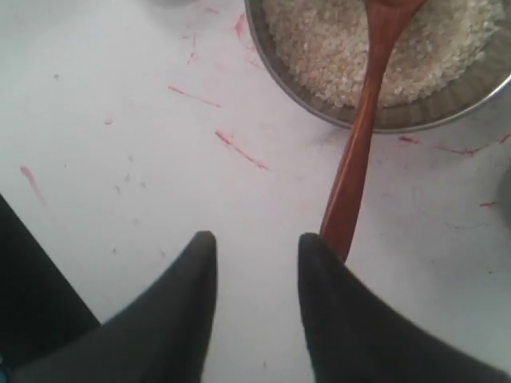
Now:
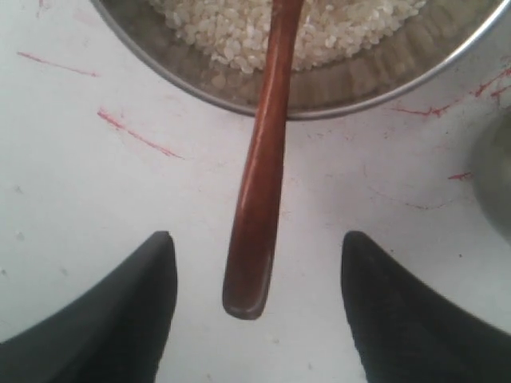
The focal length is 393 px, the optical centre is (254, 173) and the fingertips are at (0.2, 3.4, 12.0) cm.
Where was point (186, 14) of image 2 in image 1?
[304, 67]
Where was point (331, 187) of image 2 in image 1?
[386, 204]
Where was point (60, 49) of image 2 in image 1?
[198, 86]
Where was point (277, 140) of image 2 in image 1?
[363, 142]
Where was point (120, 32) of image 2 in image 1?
[269, 66]
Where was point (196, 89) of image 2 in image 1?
[307, 105]
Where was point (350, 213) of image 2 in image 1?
[400, 226]
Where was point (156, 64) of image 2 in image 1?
[285, 86]
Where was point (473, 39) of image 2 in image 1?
[495, 90]
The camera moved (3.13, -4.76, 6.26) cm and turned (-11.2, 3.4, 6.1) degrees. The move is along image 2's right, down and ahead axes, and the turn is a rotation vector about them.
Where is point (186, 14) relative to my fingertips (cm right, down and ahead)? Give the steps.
In image 1: (304, 67)
Lens distortion: small
Without the rotation = (304, 67) rotated by (11.2, -3.4, -6.1) degrees = (267, -24)
Parallax in x = 267 - 186 = 81 px
Pixels from centre = 267 - 254 = 13 px
Depth = (focal length · move right - pixels from centre · move ahead) / parallax = (393 · 3.13 - 13 · 6.26) / 81 = (1230.09 - 81.38) / 81 = 1148.71 / 81 = 14.2 cm
Right of the camera = (x - centre x) · depth / focal length = (186 - 254) · 14.2 / 393 = -2.5 cm
Down from the camera = (y - centre y) · depth / focal length = (14 - 173) · 14.2 / 393 = -5.7 cm
From the fingertips = (right, down, depth) - fingertips = (-2.5, -5.7, 14.2) - (0.2, 3.4, 12.0) = (-2.7, -9.1, 2.2) cm
Between the fingers? no
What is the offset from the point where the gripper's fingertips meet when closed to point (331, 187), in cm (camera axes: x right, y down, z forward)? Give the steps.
In image 1: (386, 204)
Lens distortion: small
Without the rotation = (386, 204) rotated by (11.2, -3.4, -6.1) degrees = (360, 114)
Parallax in y = 114 - 187 = -73 px
Pixels from centre = 114 - 173 = -59 px
Depth = (focal length · move down - pixels from centre · move ahead) / parallax = (393 · (-4.76) - (-59) · 6.26) / (-73) = (-1870.68 - (-369.34)) / (-73) = -1501.34 / (-73) = 20.6 cm
Right of the camera = (x - centre x) · depth / focal length = (331 - 254) · 20.6 / 393 = 4.0 cm
Down from the camera = (y - centre y) · depth / focal length = (187 - 173) · 20.6 / 393 = 0.7 cm
From the fingertips = (right, down, depth) - fingertips = (4.0, 0.7, 20.6) - (0.2, 3.4, 12.0) = (3.8, -2.7, 8.6) cm
Between the fingers? no
